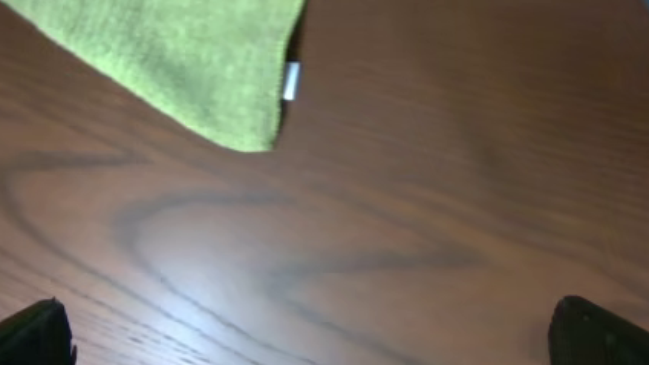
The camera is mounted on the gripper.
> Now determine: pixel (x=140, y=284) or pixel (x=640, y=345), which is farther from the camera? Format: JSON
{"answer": "pixel (x=140, y=284)"}
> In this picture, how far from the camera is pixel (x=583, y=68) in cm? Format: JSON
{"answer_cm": 25.2}
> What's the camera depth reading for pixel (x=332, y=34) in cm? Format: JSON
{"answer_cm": 27.3}
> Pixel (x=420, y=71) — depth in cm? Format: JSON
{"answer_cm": 26.5}
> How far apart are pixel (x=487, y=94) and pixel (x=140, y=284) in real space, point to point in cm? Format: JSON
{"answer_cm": 22.0}
